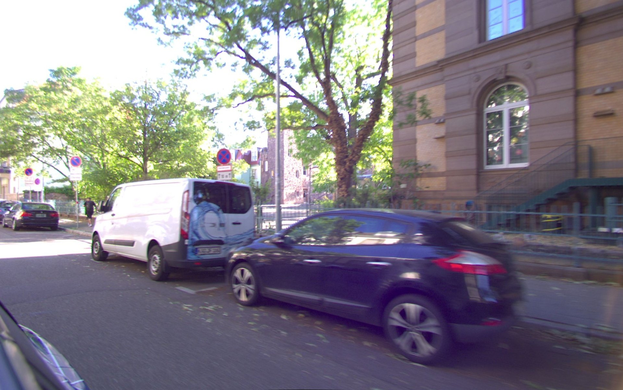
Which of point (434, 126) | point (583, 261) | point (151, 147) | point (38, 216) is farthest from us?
point (151, 147)

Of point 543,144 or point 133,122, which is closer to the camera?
point 543,144

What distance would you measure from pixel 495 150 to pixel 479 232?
10.7 m

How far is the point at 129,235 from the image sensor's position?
6.98 meters

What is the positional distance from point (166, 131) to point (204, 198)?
14.1 meters

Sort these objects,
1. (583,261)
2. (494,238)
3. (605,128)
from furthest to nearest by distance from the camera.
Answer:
(605,128), (583,261), (494,238)

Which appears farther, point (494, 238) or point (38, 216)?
point (38, 216)

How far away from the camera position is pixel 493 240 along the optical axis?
3.21 meters

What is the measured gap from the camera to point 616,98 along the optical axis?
30.5 ft

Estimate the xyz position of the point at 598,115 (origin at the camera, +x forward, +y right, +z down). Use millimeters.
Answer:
(9605, 8653, -2246)

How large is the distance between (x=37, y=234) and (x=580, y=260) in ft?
65.3

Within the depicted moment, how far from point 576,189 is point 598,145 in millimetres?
1428

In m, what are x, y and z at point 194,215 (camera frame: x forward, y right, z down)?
(5.88, -2.04, 0.38)

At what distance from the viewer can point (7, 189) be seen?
137 ft

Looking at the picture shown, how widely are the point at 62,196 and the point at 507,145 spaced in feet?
143

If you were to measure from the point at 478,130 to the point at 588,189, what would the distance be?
3777 mm

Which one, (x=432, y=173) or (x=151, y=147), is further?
(x=151, y=147)

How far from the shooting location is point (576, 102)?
32.5 ft

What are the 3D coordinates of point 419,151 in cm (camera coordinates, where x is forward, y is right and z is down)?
(1399, 488, -176)

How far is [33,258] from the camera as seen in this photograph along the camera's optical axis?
28.0ft

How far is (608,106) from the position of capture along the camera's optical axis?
31.0 feet

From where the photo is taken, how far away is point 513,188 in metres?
11.3

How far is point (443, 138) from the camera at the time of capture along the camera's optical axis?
519 inches
